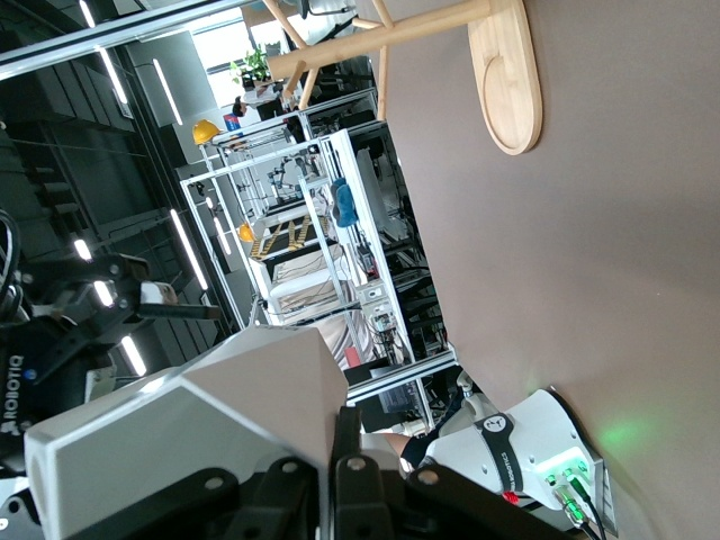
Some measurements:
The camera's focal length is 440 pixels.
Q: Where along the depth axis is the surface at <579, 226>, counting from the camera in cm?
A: About 52.6 cm.
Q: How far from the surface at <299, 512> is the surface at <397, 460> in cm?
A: About 7.1 cm.
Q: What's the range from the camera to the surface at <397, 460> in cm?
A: About 16.4 cm.
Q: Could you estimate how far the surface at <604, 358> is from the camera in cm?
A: About 56.8 cm.
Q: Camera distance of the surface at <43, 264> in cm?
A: About 32.6 cm.
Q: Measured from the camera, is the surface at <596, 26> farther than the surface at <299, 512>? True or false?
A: True.
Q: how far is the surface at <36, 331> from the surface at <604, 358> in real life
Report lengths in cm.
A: About 61.2 cm.
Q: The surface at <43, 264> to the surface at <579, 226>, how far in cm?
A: About 54.6 cm.
